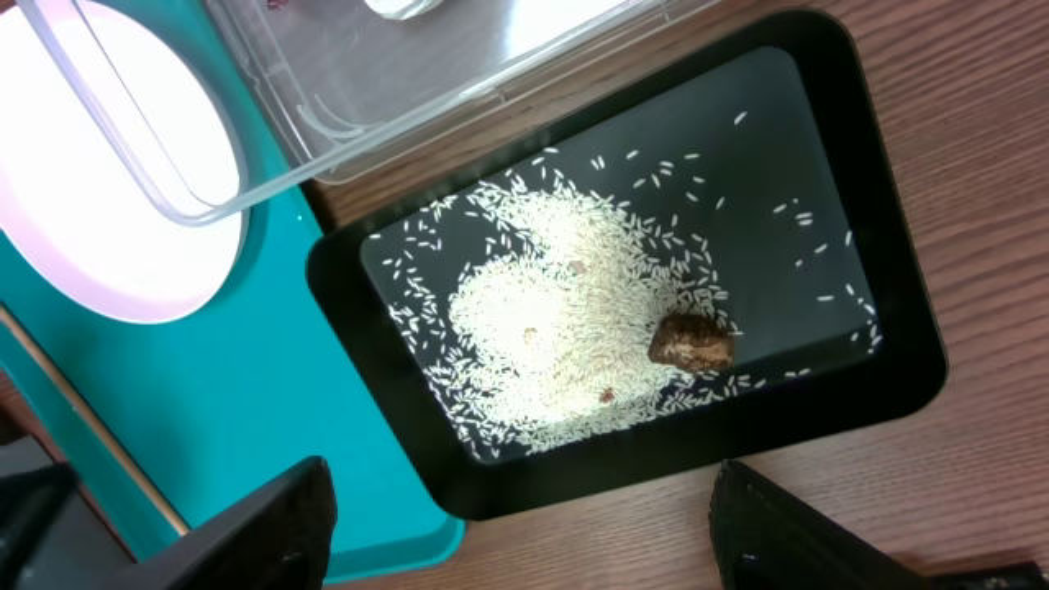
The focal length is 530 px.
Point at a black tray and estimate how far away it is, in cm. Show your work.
Location: (803, 153)
Opposite edges: (394, 429), (893, 188)
Span in pixels = √((893 − 394)² + (429 − 188)²) = 554 px
Real span ≈ 27.6 cm
Distance from the camera = focal length × real span / span in pixels = 530 × 27.6 / 554 = 26.4 cm
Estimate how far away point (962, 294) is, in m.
0.25
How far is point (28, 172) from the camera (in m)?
0.34
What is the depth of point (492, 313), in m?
0.31
